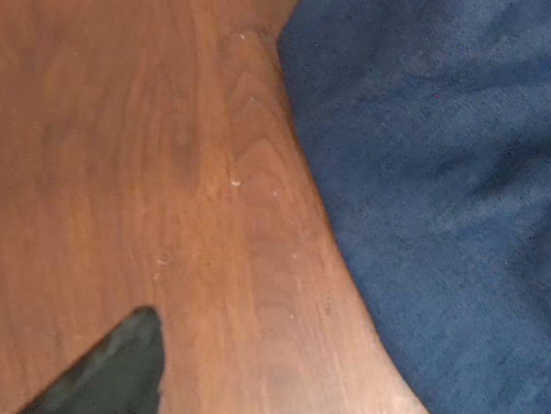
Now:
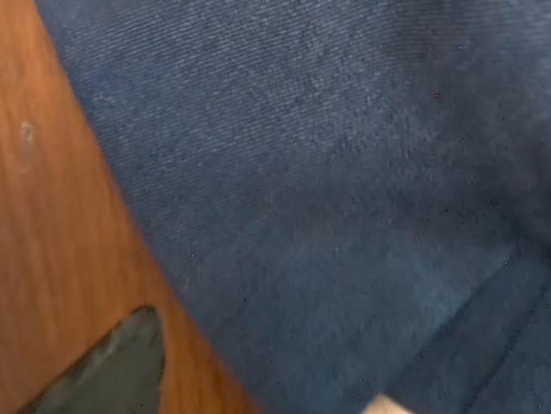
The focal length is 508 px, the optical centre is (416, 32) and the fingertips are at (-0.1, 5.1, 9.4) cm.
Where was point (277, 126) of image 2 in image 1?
[450, 297]
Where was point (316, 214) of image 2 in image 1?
[471, 340]
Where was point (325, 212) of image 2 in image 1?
[475, 339]
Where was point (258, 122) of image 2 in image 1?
[441, 295]
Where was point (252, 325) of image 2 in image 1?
[445, 395]
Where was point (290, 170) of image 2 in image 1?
[457, 318]
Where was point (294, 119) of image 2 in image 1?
[459, 294]
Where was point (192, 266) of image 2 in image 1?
[415, 365]
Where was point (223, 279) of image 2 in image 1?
[430, 372]
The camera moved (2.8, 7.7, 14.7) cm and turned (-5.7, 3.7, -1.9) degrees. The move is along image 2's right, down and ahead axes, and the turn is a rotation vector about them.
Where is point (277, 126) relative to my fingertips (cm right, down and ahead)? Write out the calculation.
Same point in image 1: (450, 297)
Lens distortion: small
Corrected for the turn = (450, 297) rotated by (5.7, -3.7, 1.9) degrees = (409, 236)
Disparity in x = 409 - 277 = 132 px
Pixels from centre = 409 - 416 = -7 px
Depth = (focal length * move right - pixels from centre * move ahead) / disparity = (508 * 2.8 - (-7) * 14.7) / 132 = (1422.4 - (-102.9)) / 132 = 1525.3 / 132 = 11.6 cm
Right of the camera = (x - centre x) * depth / focal length = (277 - 416) * 11.6 / 508 = -3.2 cm
Down from the camera = (y - centre y) * depth / focal length = (126 - 32) * 11.6 / 508 = 2.1 cm
From the fingertips = (right, down, depth) - fingertips = (-3.2, 2.1, 11.6) - (-0.1, 5.1, 9.4) = (-3.1, -3.0, 2.2) cm
Would the fingertips close on that exact spot? no
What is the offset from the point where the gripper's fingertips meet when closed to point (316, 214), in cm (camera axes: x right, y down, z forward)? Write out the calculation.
Same point in image 1: (471, 340)
Lens distortion: small
Corrected for the turn = (471, 340) rotated by (5.7, -3.7, 1.9) degrees = (427, 275)
Disparity in x = 427 - 316 = 111 px
Pixels from centre = 427 - 416 = 11 px
Depth = (focal length * move right - pixels from centre * move ahead) / disparity = (508 * 2.8 - 11 * 14.7) / 111 = (1422.4 - 161.7) / 111 = 1260.7 / 111 = 11.4 cm
Right of the camera: about -2.2 cm
Down from the camera: about 3.8 cm
From the fingertips = (right, down, depth) - fingertips = (-2.2, 3.8, 11.4) - (-0.1, 5.1, 9.4) = (-2.1, -1.3, 2.0) cm
Would the fingertips close on that exact spot? no
